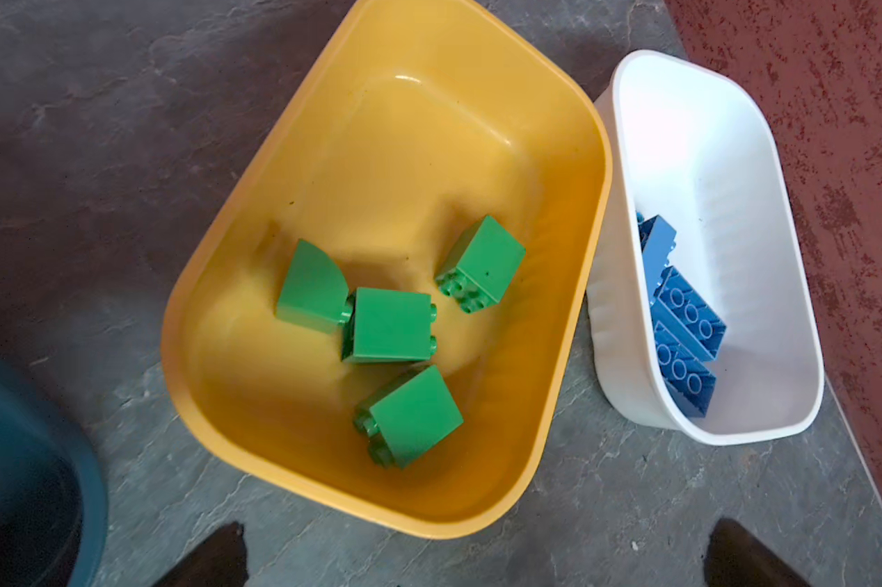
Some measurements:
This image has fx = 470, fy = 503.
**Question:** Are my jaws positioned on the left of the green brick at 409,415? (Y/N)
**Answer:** N

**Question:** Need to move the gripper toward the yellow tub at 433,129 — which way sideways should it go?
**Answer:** Left

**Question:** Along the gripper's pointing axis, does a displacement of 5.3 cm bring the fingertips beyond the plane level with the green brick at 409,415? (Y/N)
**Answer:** N

